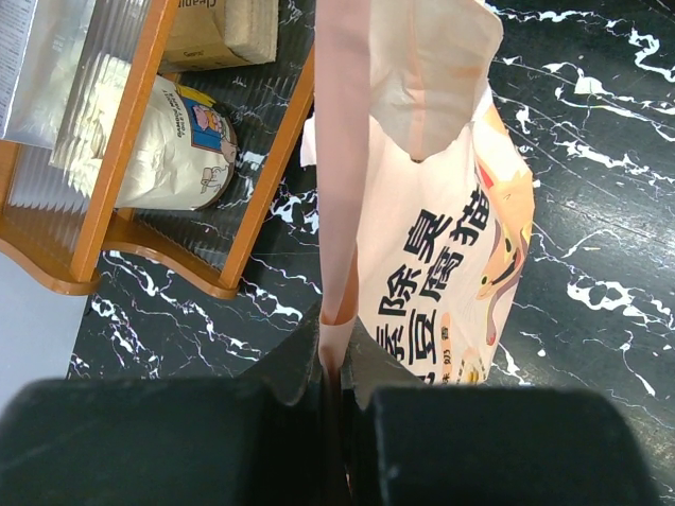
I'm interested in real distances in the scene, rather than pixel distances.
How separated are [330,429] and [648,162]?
0.328 meters

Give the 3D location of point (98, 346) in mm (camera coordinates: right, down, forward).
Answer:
(-319, 125, 546)

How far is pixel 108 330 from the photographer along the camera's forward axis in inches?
21.13

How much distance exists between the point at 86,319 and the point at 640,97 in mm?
649

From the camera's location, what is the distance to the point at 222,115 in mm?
409

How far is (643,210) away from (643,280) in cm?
5.2

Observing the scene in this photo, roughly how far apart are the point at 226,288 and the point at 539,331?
29.3 cm

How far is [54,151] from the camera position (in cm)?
33.5

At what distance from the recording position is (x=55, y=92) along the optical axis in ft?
1.039

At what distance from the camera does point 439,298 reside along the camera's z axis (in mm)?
187

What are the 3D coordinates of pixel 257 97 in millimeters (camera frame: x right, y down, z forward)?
(-83, -162, 431)

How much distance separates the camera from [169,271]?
491 mm

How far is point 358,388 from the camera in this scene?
0.072 meters

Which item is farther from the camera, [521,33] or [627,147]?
[521,33]

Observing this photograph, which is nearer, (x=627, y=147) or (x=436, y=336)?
(x=436, y=336)

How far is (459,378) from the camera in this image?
0.698ft

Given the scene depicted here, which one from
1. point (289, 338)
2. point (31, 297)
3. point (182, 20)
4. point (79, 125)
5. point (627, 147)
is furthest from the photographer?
point (31, 297)

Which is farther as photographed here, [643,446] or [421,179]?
[643,446]

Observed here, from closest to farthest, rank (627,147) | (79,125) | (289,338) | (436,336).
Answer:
(289,338) < (436,336) < (627,147) < (79,125)

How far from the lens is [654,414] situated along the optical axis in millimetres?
304

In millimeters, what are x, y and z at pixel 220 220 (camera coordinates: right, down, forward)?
(-128, -36, 453)

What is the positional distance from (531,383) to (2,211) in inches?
18.76

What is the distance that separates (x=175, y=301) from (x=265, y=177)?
7.76 inches
